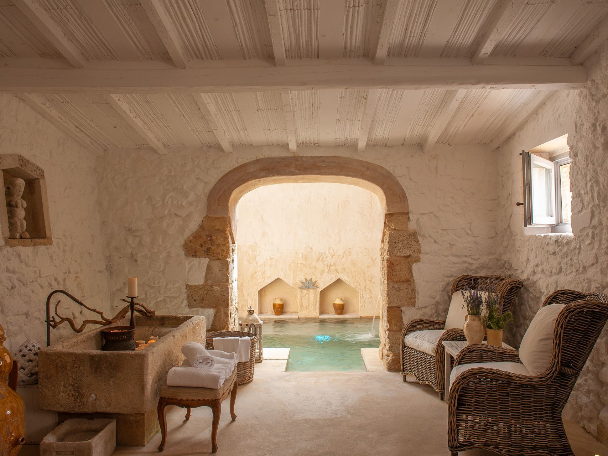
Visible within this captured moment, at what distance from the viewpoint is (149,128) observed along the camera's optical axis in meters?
3.98

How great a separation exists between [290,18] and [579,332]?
223 centimetres

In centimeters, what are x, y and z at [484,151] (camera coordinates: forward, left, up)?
(448, -181, 76)

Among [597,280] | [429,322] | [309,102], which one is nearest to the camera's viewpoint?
[597,280]

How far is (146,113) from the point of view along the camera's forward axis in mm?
3663

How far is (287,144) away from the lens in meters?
4.51

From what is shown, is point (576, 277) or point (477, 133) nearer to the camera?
point (576, 277)

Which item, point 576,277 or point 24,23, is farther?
point 576,277

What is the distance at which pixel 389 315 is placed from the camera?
176 inches

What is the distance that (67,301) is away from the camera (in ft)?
12.4

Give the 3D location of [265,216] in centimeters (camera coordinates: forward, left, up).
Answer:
(952, 82, 25)

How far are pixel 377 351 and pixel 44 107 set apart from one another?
14.0ft

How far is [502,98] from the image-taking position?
343cm

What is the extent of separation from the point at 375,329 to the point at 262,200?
141 inches

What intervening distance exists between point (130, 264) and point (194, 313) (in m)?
0.82

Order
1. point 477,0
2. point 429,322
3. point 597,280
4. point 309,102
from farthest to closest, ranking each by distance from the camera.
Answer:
point 429,322
point 309,102
point 597,280
point 477,0

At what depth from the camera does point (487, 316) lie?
10.2 ft

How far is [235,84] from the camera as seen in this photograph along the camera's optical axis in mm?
2772

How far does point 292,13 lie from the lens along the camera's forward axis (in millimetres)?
2360

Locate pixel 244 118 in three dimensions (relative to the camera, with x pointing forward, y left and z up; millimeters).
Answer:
(3796, 505, 922)

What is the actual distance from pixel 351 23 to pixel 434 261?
8.80ft

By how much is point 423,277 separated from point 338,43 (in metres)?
2.60

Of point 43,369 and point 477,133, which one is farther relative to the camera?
point 477,133
